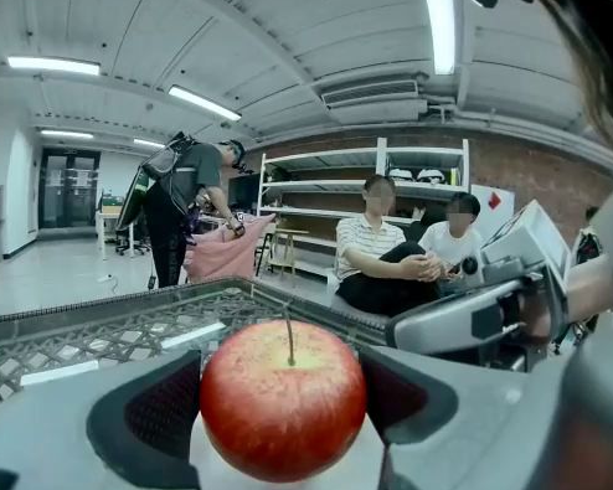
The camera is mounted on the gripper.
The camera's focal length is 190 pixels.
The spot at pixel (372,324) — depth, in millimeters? 293 mm
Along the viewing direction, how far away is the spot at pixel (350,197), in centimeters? 318.1 cm
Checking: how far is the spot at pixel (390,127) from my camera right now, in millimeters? 2756 mm
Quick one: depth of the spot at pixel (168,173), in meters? 0.997 m
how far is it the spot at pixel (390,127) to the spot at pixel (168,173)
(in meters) 3.224 m
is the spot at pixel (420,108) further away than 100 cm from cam yes
